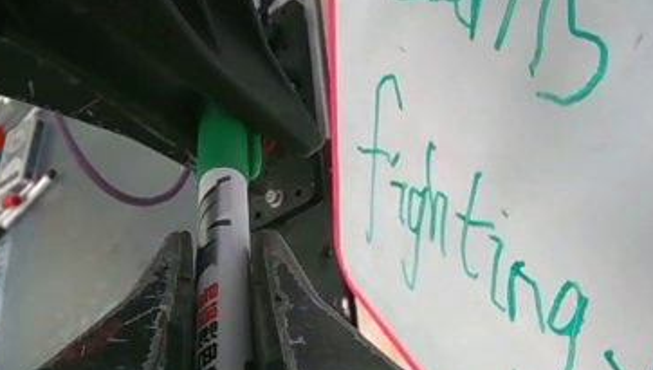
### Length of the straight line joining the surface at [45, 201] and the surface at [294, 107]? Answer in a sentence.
My estimate is 723 millimetres.

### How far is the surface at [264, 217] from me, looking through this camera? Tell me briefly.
Somewhere near 571 millimetres.

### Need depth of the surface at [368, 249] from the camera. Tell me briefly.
434 millimetres.

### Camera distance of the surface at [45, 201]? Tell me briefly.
Somewhere near 843 millimetres.

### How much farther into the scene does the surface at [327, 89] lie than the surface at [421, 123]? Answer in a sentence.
The surface at [327, 89] sits 253 millimetres further back.

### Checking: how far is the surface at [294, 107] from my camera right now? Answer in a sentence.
I'd say 189 millimetres.

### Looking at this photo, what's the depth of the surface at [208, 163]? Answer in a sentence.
I'd estimate 167 millimetres.

